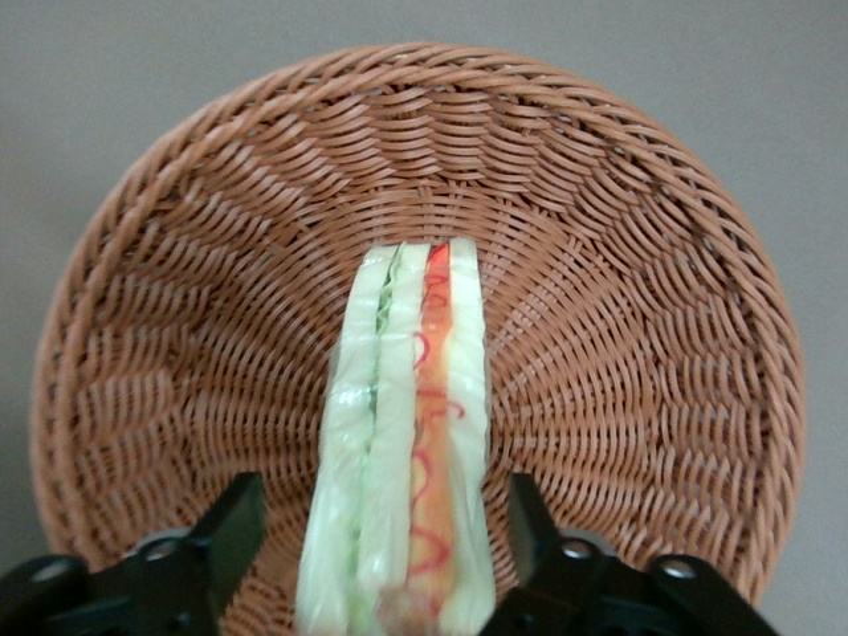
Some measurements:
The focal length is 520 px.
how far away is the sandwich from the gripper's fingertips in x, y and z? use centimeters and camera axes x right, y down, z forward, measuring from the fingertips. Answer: (0.6, -2.0, -1.4)
